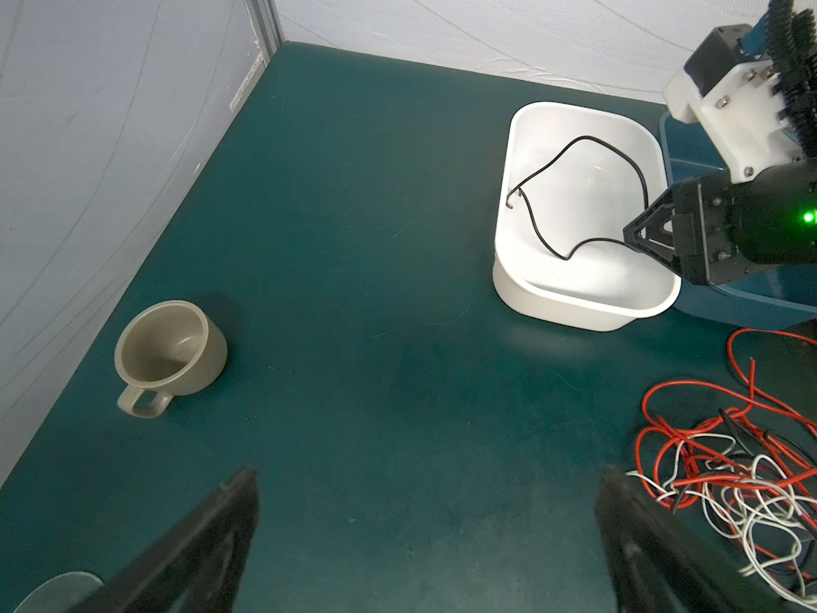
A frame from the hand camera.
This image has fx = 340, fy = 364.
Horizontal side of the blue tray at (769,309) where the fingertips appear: left
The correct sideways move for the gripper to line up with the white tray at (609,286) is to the right.
